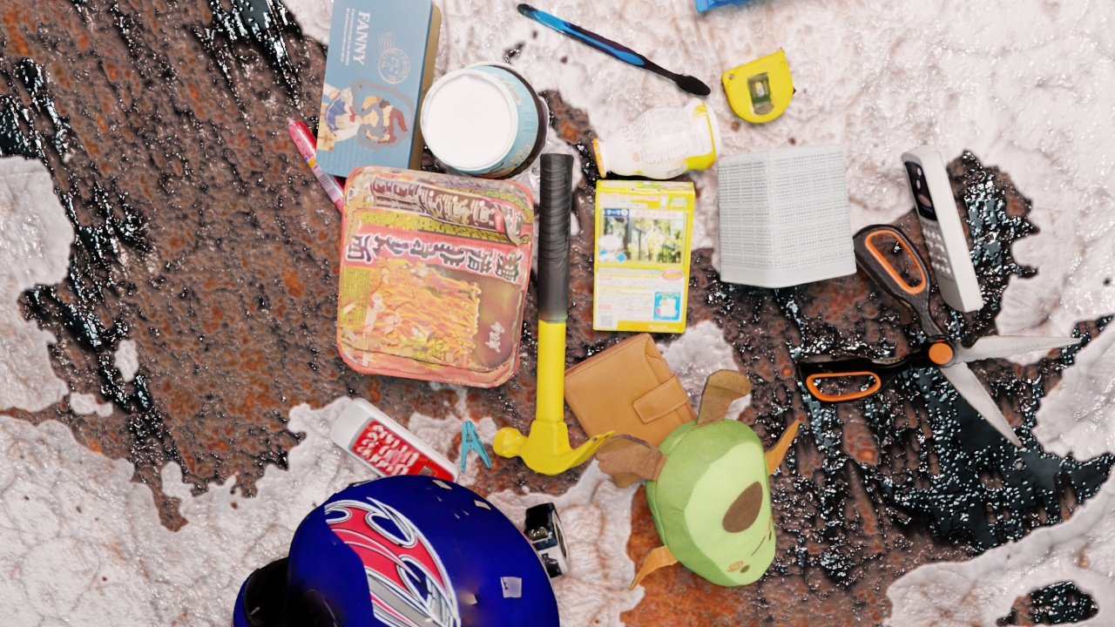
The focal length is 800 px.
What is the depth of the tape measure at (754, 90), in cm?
70.3
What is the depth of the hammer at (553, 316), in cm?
74.3
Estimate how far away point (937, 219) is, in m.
0.694
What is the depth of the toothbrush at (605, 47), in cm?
71.5
